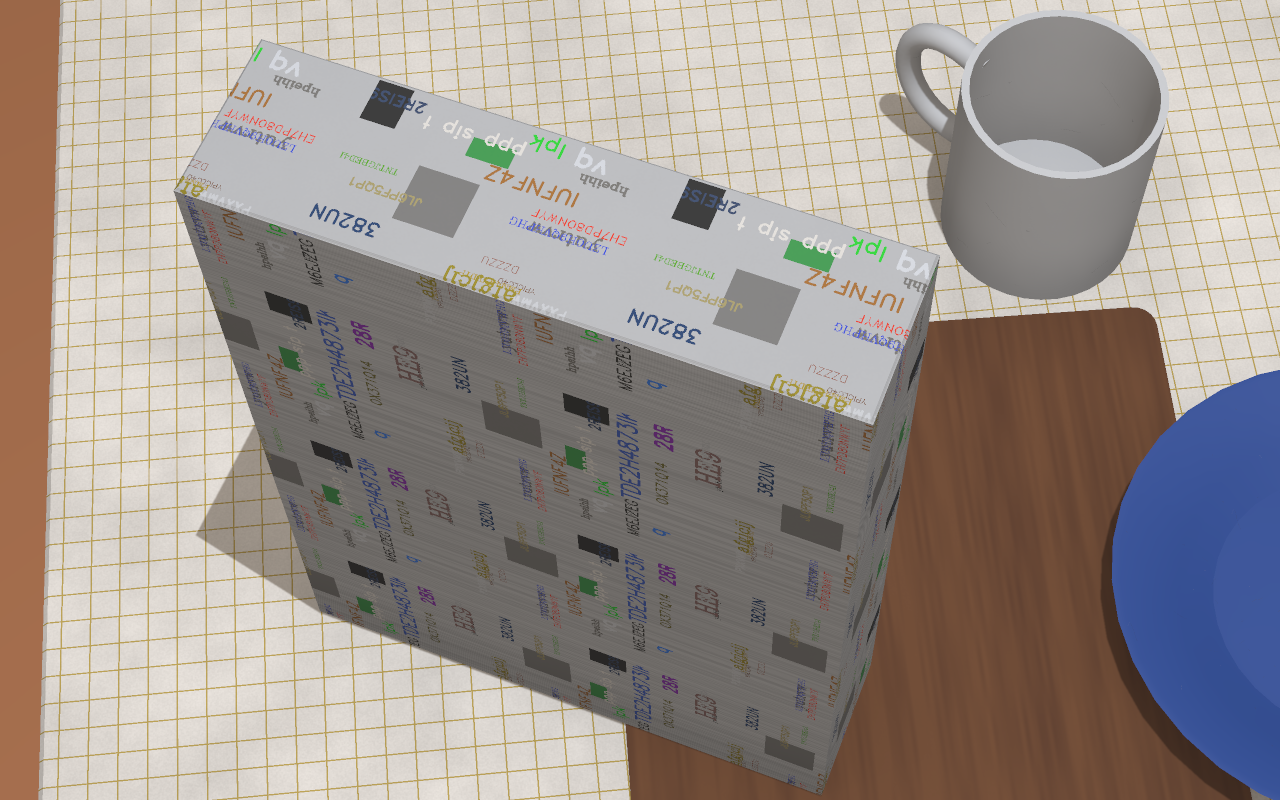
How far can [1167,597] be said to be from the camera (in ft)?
2.819

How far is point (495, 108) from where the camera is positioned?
0.984 metres

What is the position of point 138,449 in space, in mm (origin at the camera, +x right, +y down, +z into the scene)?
(-192, 19, 912)

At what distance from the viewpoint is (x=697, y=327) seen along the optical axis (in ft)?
1.990

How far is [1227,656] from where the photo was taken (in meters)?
0.856

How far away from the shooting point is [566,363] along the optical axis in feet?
2.063

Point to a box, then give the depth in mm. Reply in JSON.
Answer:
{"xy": [566, 404], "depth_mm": 650}

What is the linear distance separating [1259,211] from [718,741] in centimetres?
31.7

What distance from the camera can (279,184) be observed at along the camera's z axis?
0.630 m

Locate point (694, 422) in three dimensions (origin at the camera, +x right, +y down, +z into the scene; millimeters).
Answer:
(14, 6, 630)

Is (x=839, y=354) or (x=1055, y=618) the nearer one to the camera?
(x=839, y=354)

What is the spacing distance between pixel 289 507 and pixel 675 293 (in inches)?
9.19

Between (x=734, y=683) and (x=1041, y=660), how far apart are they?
141 mm

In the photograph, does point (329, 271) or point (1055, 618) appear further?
point (1055, 618)

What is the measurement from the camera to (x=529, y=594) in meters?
0.781

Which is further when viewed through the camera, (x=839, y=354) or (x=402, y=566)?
(x=402, y=566)

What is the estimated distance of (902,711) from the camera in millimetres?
854

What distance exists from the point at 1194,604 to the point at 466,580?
26.8 centimetres
